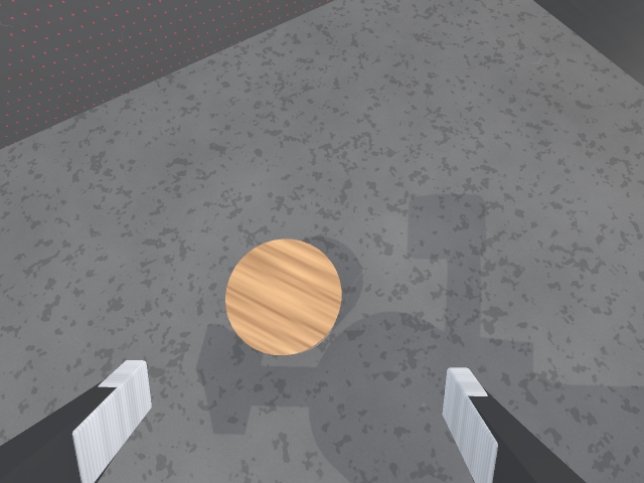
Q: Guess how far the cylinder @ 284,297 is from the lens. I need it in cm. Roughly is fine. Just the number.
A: 11
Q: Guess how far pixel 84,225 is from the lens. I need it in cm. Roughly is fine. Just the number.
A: 16
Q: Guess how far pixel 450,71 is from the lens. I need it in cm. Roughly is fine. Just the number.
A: 19
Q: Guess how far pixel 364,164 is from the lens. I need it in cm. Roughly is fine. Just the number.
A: 17
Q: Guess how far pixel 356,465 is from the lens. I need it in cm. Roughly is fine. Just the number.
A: 12
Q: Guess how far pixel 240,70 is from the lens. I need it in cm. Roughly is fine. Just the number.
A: 20
